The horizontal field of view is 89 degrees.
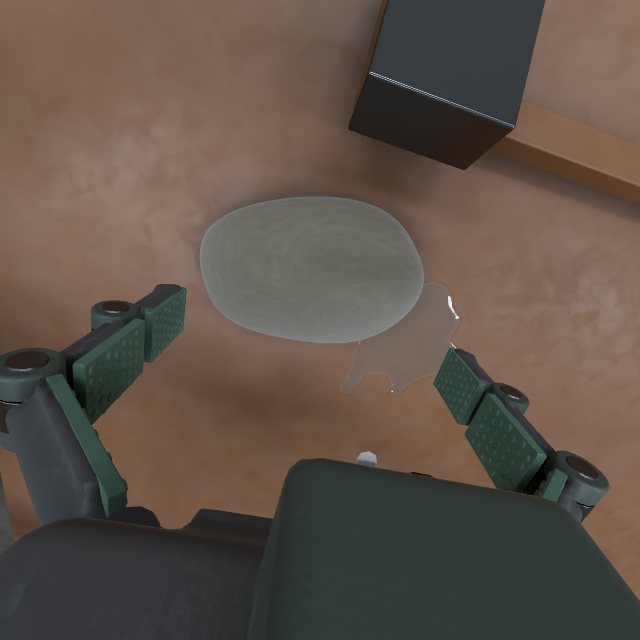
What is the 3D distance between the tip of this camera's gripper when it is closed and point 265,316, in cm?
15.9

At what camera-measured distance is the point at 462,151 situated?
0.784 ft

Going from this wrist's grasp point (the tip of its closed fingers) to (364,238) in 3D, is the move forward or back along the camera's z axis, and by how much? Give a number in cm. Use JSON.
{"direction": "forward", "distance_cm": 10.6}

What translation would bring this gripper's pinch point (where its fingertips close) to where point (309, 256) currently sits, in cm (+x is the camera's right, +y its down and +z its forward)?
(-0.8, -6.5, 11.0)

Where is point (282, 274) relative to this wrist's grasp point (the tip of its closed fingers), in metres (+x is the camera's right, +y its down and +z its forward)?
(-0.033, -0.050, 0.118)

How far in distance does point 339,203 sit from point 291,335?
141 mm

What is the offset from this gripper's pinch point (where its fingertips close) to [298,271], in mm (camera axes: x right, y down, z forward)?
(-18, -53, 115)

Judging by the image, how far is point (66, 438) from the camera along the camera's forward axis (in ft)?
0.232

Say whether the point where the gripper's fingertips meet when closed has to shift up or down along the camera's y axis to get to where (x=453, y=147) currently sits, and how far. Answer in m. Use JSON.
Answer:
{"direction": "up", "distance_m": 0.136}

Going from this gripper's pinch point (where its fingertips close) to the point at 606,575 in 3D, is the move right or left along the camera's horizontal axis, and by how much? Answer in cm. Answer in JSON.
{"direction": "right", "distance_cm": 2.5}

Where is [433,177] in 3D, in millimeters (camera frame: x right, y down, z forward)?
(107, -134, 307)

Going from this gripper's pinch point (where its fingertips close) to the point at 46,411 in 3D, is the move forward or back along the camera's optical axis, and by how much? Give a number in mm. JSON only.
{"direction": "back", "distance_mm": 94}

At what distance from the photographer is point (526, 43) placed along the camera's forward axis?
0.208 m

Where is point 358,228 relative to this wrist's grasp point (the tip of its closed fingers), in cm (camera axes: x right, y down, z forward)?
(3.4, -8.8, 10.5)

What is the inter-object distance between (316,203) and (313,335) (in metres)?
0.132

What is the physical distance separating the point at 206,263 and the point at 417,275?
7.78 inches

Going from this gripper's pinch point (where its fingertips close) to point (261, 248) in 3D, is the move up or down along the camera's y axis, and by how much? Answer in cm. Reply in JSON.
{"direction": "up", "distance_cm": 7.2}

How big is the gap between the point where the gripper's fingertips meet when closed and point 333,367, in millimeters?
224

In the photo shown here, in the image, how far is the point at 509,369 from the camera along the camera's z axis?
0.394 metres

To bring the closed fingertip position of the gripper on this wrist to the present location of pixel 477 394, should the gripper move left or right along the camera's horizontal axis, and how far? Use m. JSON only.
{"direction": "right", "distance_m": 0.072}
